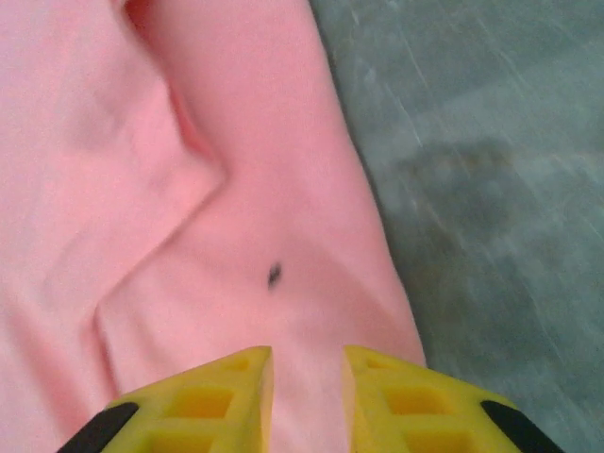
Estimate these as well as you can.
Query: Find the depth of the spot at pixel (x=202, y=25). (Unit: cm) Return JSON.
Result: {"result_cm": 11.9}
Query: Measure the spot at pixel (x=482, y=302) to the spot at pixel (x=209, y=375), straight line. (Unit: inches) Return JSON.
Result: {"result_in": 2.9}
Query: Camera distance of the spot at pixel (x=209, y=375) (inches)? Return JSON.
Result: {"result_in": 2.9}
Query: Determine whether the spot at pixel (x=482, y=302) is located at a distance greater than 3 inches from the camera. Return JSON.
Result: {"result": true}
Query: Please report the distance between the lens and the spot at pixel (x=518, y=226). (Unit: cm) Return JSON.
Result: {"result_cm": 9.5}
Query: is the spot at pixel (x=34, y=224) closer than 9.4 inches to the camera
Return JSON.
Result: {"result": true}
